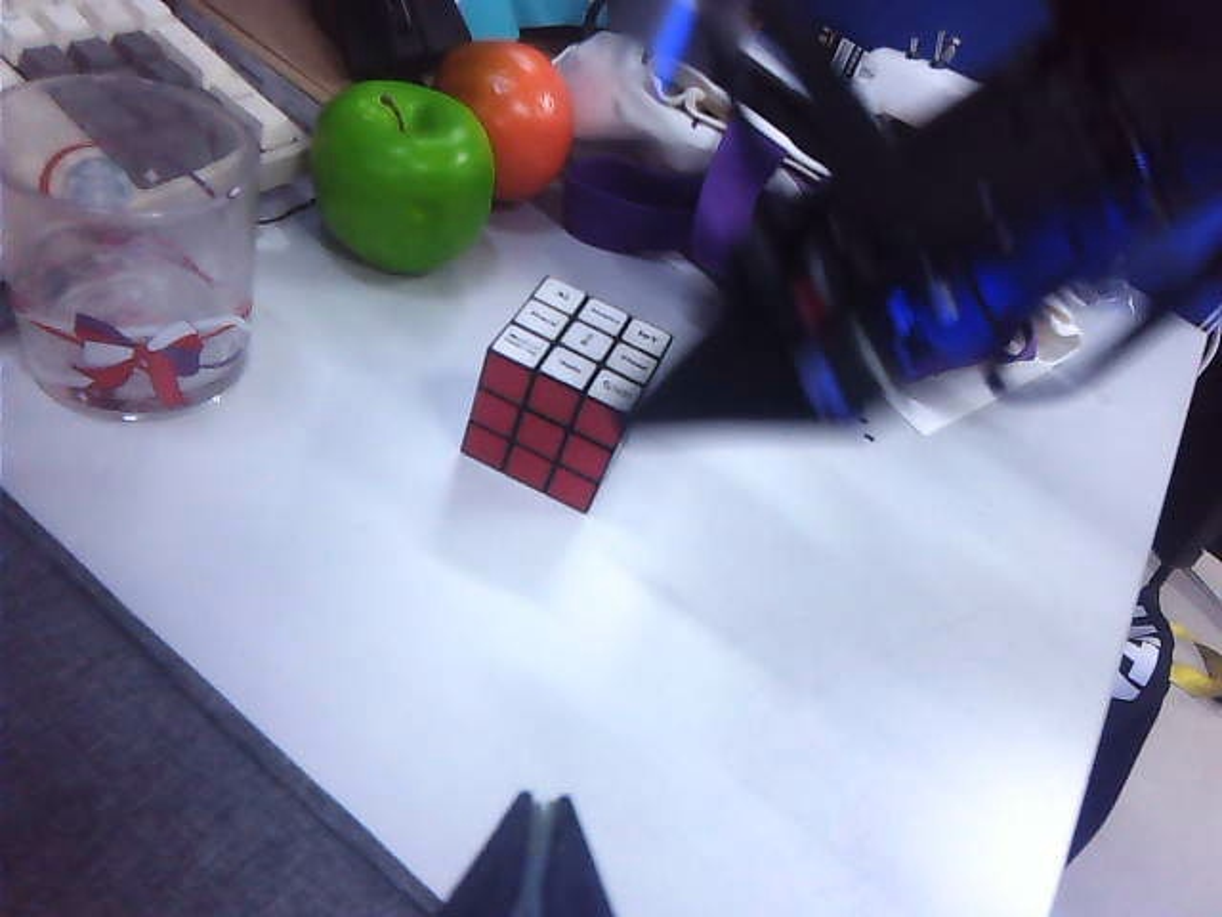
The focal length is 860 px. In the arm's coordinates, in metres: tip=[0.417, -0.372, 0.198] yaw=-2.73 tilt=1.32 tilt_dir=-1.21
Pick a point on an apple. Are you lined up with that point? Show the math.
Apple: pixel (401, 153)
Where the gripper would land if lowered vertically: below the picture
Offset right in the picture ≈ -0.071 m
Offset up in the picture ≈ 0.296 m
Picture right, in the arm's axes = (cos(yaw), sin(yaw)) = (cos(-2.73), sin(-2.73)) = (-0.916, -0.400)
Picture up, in the arm's axes = (-sin(yaw), cos(yaw)) = (0.400, -0.916)
Move = offset right × picture right + offset up × picture up = -0.071 × (-0.916, -0.400) + 0.296 × (0.400, -0.916) = (0.183, -0.243) m
New position = tip + move = (0.417, -0.372) + (0.183, -0.243) = (0.600, -0.615) m
Distance to move = √(0.183² + (-0.243)²) = 0.304 m
Lined up (within 0.02 m)? 0.304 ≥ 0.02, so no
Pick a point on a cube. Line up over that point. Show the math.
Cube: pixel (569, 363)
Where the gripper would land if lowered vertically: below the picture
Offset right in the picture ≈ 0.007 m
Offset up in the picture ≈ 0.198 m
Picture right, in the arm's axes = (cos(yaw), sin(yaw)) = (cos(-2.73), sin(-2.73)) = (-0.916, -0.400)
Picture up, in the arm's axes = (-sin(yaw), cos(yaw)) = (0.400, -0.916)
Move = offset right × picture right + offset up × picture up = 0.007 × (-0.916, -0.400) + 0.198 × (0.400, -0.916) = (0.073, -0.184) m
New position = tip + move = (0.417, -0.372) + (0.073, -0.184) = (0.490, -0.556) m
Distance to move = √(0.073² + (-0.184)²) = 0.198 m
Lined up before moving (within 0.02 m)? 0.198 ≥ 0.02, so no
